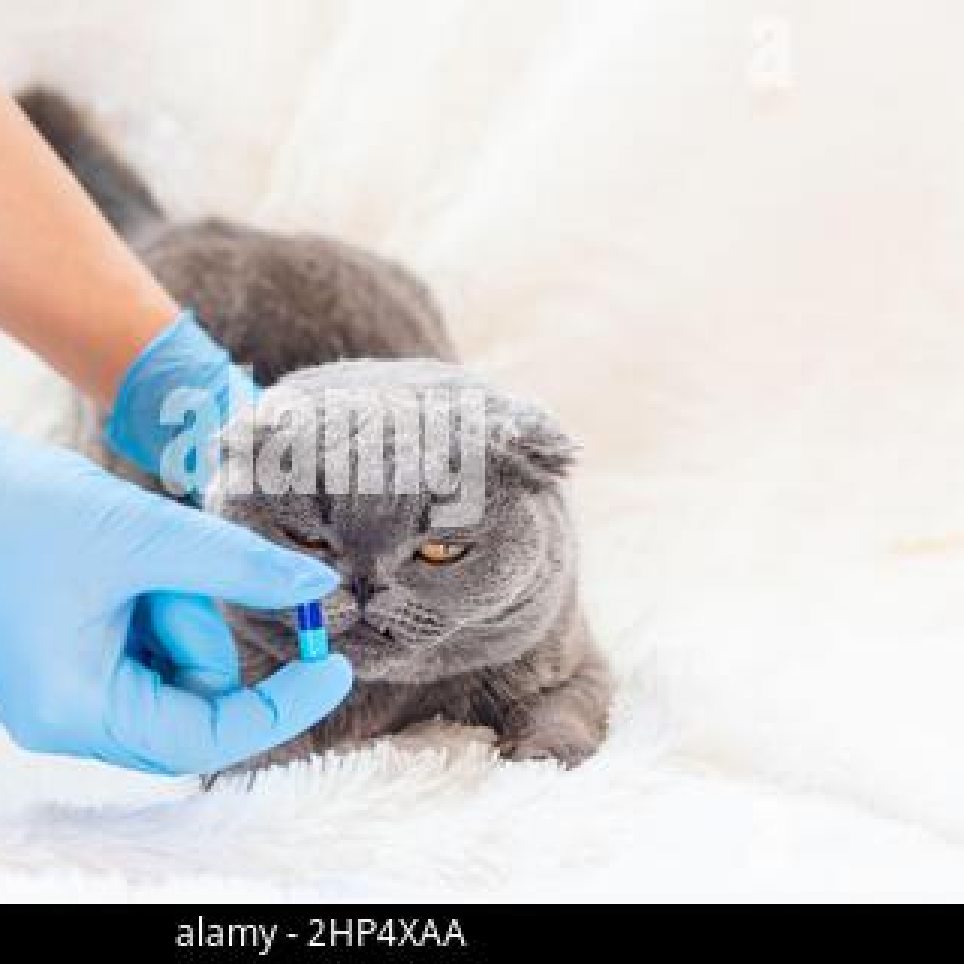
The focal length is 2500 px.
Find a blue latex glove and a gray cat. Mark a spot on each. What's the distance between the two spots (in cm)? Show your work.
Blue latex glove: at (85, 594), depth ≈ 85.1 cm
Gray cat: at (390, 543), depth ≈ 86.4 cm
Difference across the image ≈ 10.5 cm
Depth difference = 86.4 - 85.1 = 1.3 cm
Total distance = sqrt(difference across the image^2 + depth difference^2) = sqrt(10.5^2 + 1.3^2) = 10.6 cm
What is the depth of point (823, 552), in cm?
108.6
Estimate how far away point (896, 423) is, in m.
1.137
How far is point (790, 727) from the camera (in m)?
0.929
